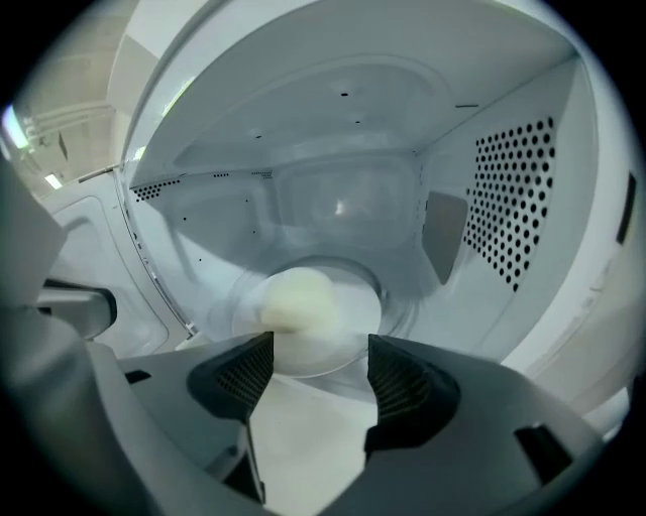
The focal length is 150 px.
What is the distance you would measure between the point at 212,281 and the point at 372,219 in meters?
0.287

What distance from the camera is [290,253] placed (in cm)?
30.4

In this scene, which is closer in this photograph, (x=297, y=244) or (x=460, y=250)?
(x=460, y=250)

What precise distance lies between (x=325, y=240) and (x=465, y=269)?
0.838ft

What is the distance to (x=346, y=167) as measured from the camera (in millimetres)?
242

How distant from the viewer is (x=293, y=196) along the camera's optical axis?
0.301 m

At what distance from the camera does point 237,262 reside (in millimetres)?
252

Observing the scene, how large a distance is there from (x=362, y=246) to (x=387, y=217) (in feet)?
0.230

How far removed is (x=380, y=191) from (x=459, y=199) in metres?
0.175

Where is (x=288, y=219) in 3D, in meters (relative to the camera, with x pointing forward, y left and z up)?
(0.327, 0.080, 0.086)

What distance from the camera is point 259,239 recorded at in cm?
30.7

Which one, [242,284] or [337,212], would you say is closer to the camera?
[242,284]

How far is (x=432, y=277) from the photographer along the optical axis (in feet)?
0.433

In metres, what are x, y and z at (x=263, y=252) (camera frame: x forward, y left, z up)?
(0.302, 0.125, 0.011)

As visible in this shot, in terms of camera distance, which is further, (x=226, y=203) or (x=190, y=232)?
(x=226, y=203)

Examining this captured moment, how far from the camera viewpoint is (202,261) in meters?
0.187

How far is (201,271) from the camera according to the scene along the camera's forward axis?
184 millimetres

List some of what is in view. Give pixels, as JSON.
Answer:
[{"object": "glass turntable", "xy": [352, 334]}]
